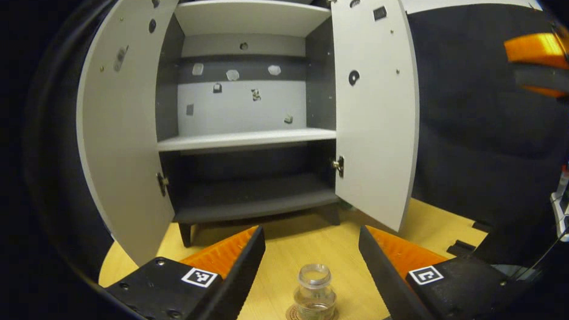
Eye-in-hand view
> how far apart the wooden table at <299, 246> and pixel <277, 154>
The distance is about 39.2 cm.
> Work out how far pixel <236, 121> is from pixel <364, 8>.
I get 57.2 cm.
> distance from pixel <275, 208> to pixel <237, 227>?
Estimated: 17.2 cm.
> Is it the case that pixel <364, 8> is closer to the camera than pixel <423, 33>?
Yes.
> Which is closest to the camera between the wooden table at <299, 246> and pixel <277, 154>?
The wooden table at <299, 246> is the nearer one.
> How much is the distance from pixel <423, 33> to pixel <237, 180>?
About 109.9 cm apart.
